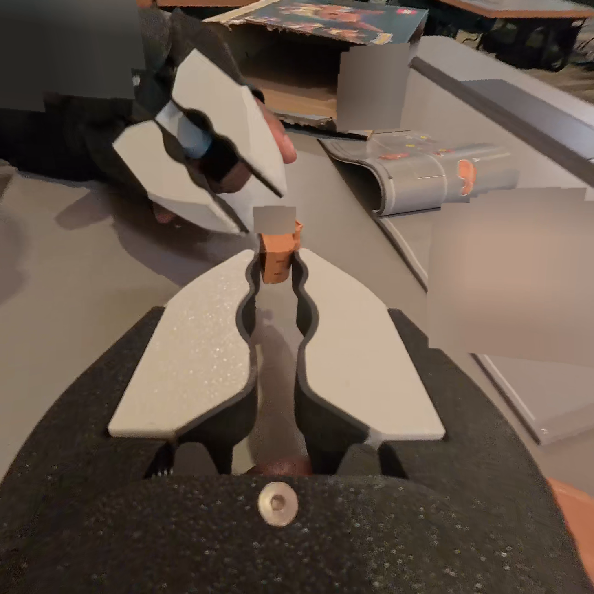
1. How far does the small orange-brown block at [275, 264] lie from the point of view of this shot? I need it in cm.
The estimated depth of the small orange-brown block at [275, 264] from the camera is 13.3 centimeters.
2. How far does the open cardboard box at [309, 56] lie from the point of view of this shot? I need it in cm.
The estimated depth of the open cardboard box at [309, 56] from the camera is 57.1 centimeters.
3. How far does the point at [328, 145] lie from the point of view of this shot? I need it in cm.
The estimated depth of the point at [328, 145] from the camera is 35.6 centimeters.
4. How far does the grey table at [47, 267] lie from the point of view of this shot? I need it in cm.
The estimated depth of the grey table at [47, 267] from the camera is 22.4 centimeters.
5. How far does the booklet at [436, 174] lie from the point of view of this shot? I need it in cm.
The estimated depth of the booklet at [436, 174] from the camera is 27.4 centimeters.
6. How far does the point at [65, 335] lie from the point of view of this shot? I need it in cm.
The estimated depth of the point at [65, 335] from the camera is 19.4 centimeters.
7. Is the point at [222, 26] in excess of 20 centimeters from the lens? (yes/no)
yes
